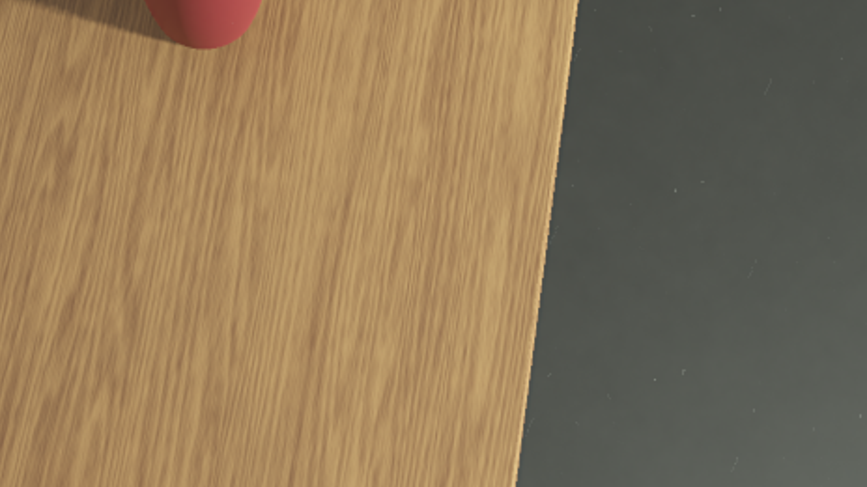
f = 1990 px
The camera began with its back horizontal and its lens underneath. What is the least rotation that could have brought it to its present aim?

19°

